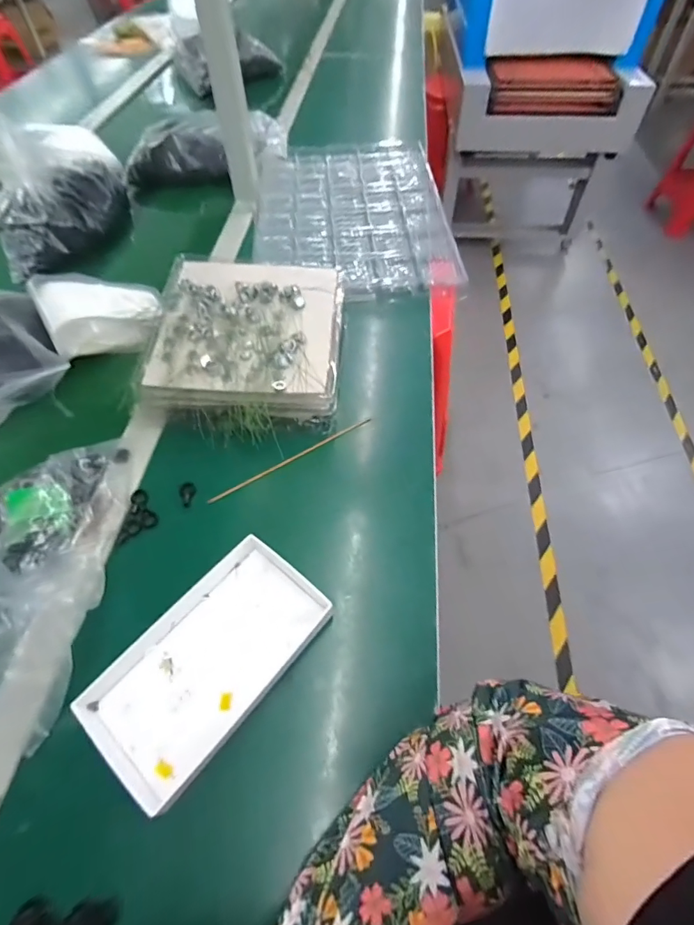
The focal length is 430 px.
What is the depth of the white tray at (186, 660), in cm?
34.4
